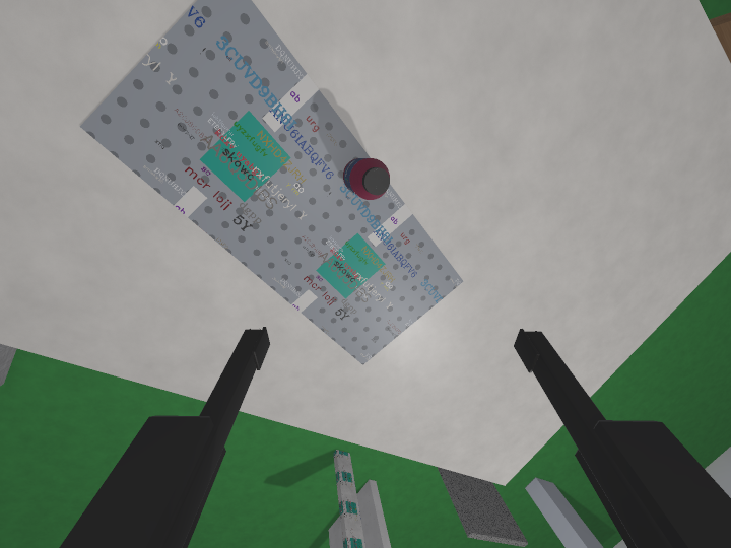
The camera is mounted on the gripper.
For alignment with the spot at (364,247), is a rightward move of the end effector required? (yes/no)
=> no
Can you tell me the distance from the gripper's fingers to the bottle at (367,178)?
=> about 24.5 centimetres
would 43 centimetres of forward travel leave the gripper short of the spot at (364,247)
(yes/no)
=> no
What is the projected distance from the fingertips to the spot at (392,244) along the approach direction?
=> about 34.5 centimetres
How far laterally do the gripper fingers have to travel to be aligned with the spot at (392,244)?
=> 3.0 centimetres to the right
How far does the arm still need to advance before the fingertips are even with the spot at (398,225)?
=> about 35.2 centimetres
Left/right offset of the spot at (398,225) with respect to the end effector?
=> 3.9 centimetres to the right
